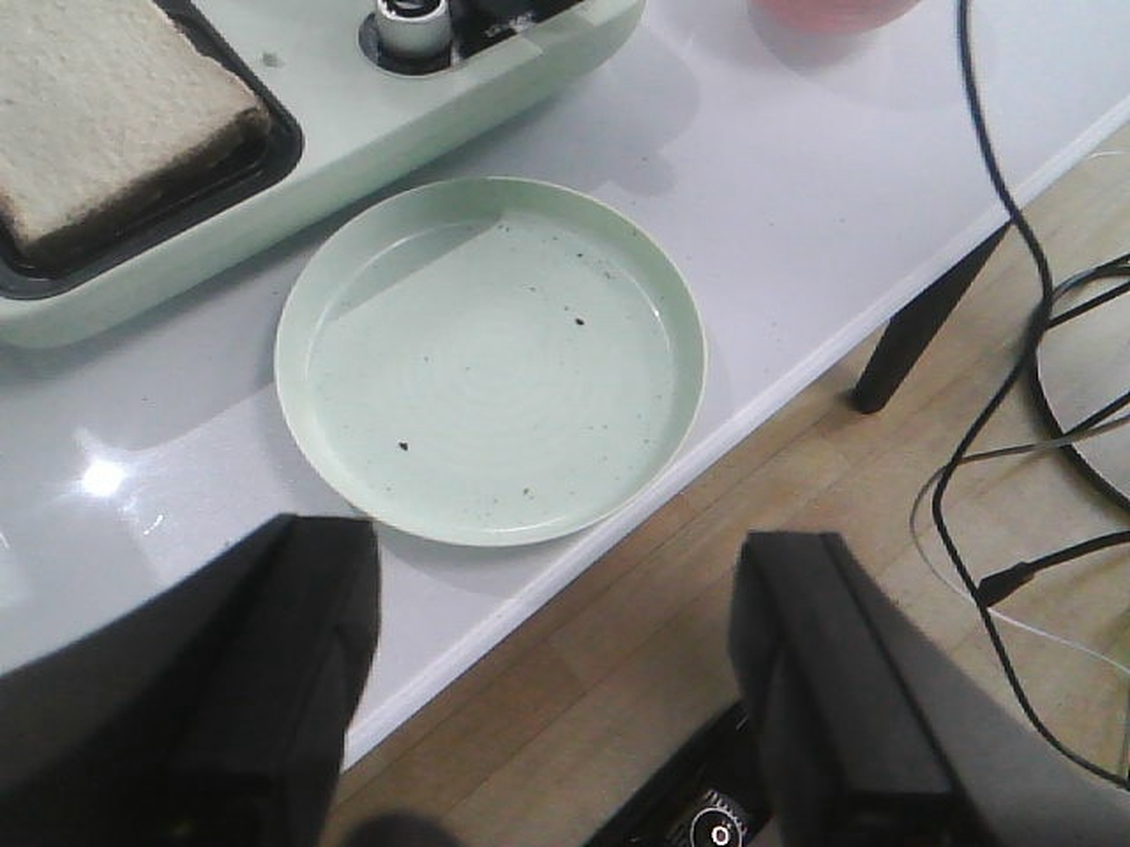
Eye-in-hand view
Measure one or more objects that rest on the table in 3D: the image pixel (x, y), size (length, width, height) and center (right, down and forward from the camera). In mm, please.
- pale green plate: [477, 360], [179, 174, 18], [-32, -33, 386] mm

